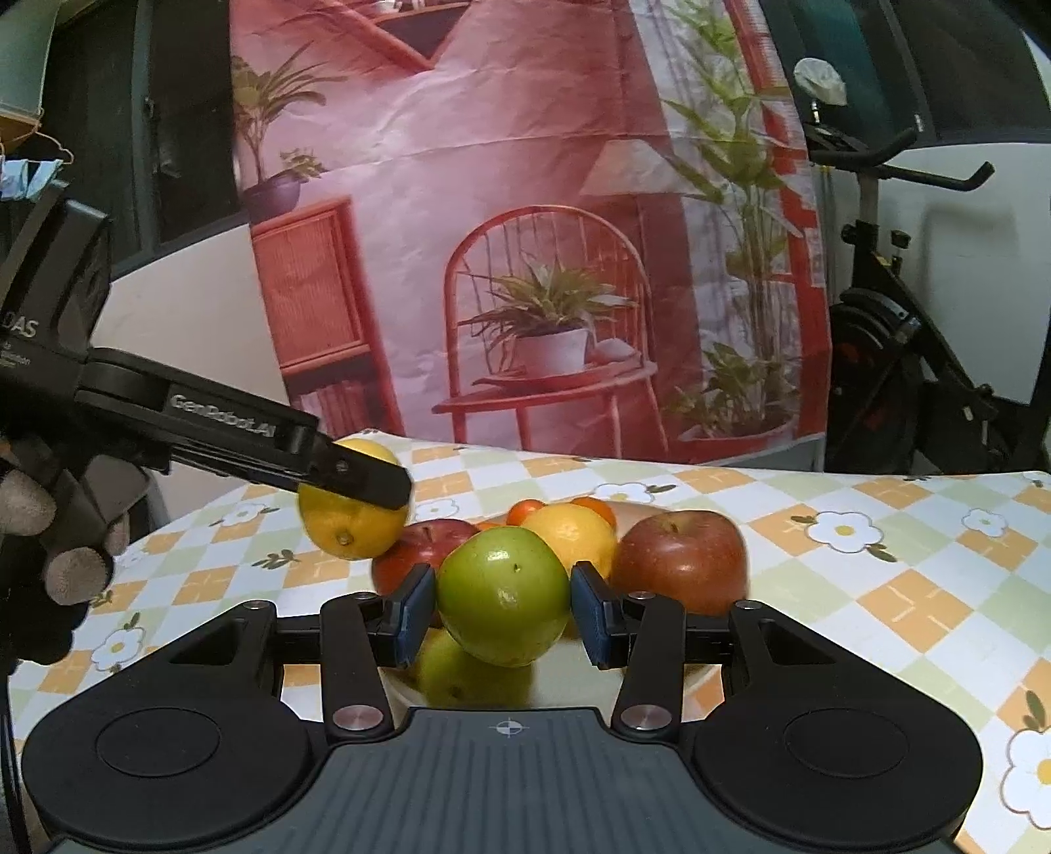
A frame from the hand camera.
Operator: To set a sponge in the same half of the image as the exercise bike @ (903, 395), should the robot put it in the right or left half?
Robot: right
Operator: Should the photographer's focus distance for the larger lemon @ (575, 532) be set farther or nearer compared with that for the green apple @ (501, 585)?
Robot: farther
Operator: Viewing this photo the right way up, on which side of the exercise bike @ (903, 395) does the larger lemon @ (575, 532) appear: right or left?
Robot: left
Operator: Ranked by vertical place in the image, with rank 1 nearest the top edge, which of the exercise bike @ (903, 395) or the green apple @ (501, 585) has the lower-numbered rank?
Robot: the exercise bike
